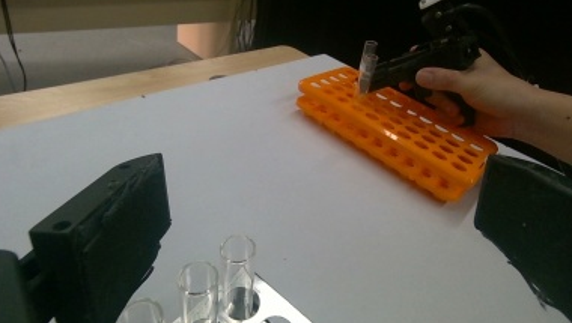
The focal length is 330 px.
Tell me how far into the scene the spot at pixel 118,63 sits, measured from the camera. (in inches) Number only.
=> 73.4
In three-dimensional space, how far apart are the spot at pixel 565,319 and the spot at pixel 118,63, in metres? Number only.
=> 2.107
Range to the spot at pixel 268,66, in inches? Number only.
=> 24.5
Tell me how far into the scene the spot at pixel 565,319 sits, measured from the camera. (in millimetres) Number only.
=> 279
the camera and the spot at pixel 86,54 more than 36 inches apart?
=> yes
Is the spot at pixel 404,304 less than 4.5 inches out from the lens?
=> no
